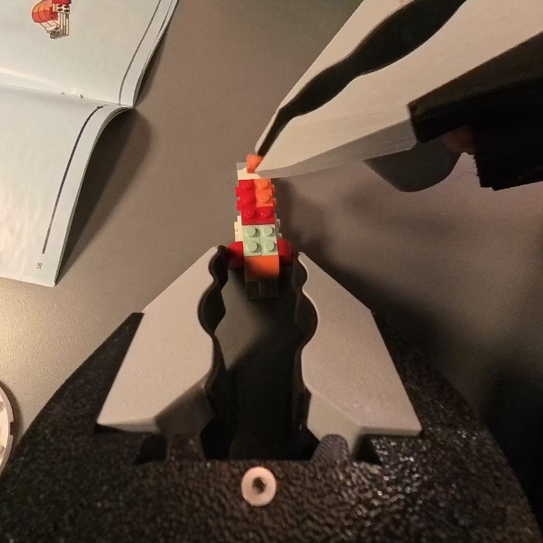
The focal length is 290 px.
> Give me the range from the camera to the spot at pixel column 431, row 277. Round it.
0.16 m
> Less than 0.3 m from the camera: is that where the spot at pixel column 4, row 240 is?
yes
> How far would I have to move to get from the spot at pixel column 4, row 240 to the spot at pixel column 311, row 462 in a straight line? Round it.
0.18 m
